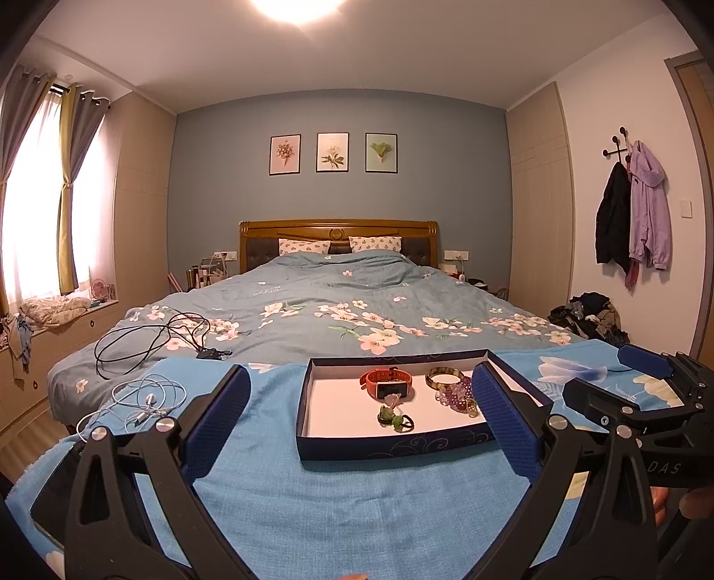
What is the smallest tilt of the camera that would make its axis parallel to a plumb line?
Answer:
80°
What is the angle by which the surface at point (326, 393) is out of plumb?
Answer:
88°
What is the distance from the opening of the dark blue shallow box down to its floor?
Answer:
28mm
